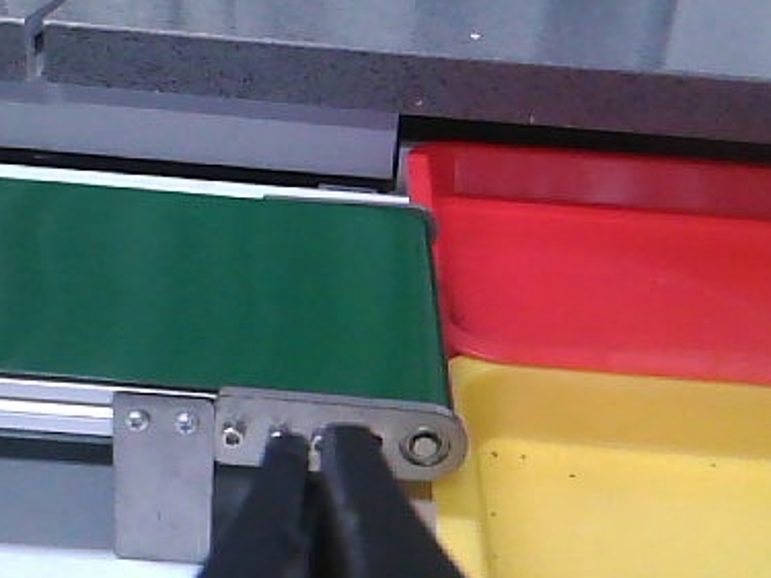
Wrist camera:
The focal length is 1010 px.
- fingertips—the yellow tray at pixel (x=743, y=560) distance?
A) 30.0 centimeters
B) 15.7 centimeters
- A
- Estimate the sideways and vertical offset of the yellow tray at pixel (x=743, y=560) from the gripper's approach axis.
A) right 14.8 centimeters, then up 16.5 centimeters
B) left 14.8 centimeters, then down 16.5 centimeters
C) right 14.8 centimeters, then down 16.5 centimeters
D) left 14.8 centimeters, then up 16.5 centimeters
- C
